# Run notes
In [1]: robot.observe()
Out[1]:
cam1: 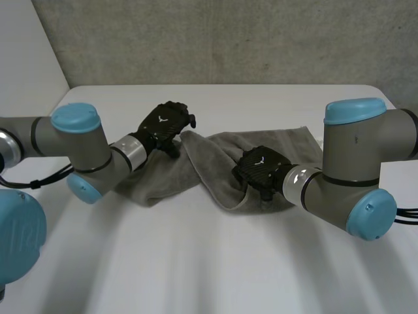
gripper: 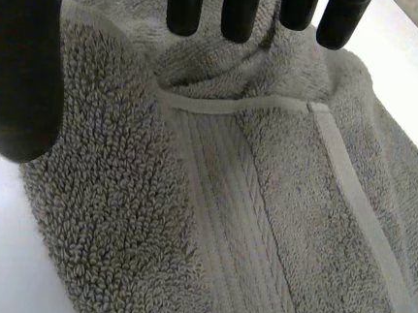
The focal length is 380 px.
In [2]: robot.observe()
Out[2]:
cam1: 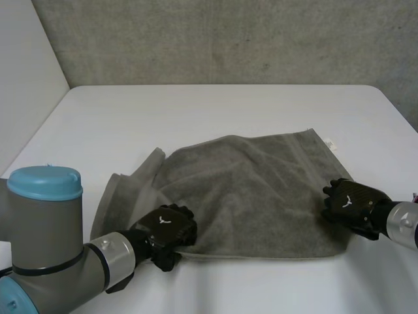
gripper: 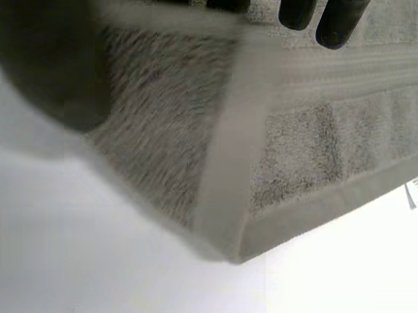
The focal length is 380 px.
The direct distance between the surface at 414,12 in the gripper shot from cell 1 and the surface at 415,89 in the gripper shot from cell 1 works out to 0.250 m.
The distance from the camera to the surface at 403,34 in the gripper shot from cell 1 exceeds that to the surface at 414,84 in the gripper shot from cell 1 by 0.099 m.
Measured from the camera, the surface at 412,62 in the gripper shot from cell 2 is 0.318 m away.
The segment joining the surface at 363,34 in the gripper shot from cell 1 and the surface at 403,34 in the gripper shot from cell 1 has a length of 0.135 m.
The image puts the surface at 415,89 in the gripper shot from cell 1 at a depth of 0.425 m.
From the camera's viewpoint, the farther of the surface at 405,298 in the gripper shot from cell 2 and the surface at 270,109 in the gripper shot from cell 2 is the surface at 405,298 in the gripper shot from cell 2.
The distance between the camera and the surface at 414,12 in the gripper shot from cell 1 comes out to 0.598 m.
